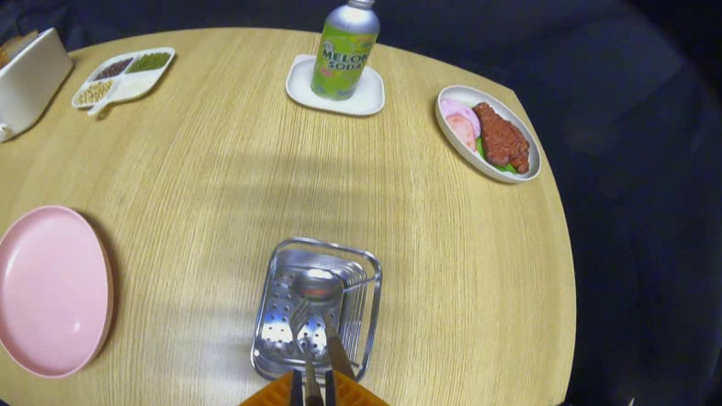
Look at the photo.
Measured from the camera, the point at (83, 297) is 19.1 centimeters away.
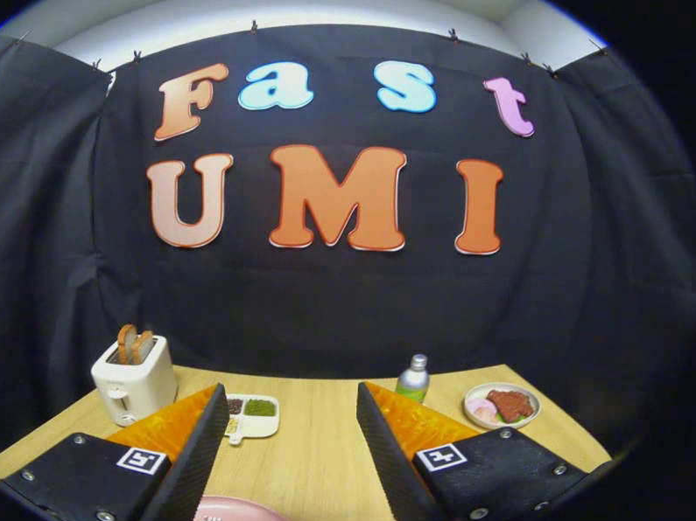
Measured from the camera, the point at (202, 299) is 76.8 centimeters away.
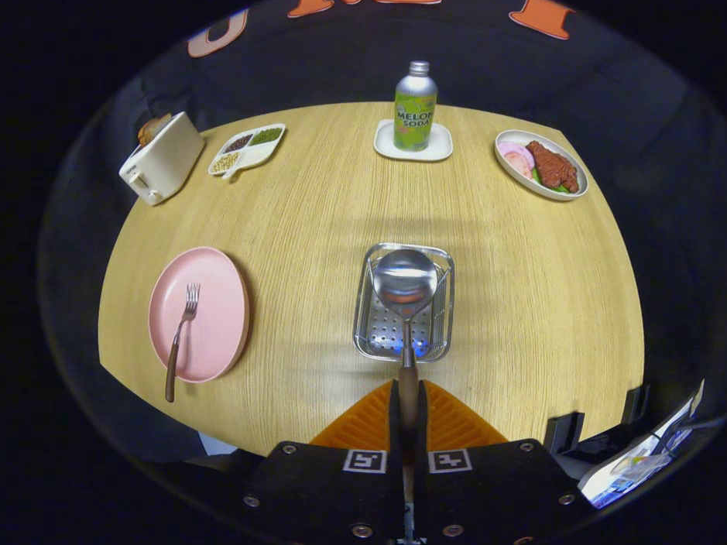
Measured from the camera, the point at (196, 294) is 31.9 centimeters away.
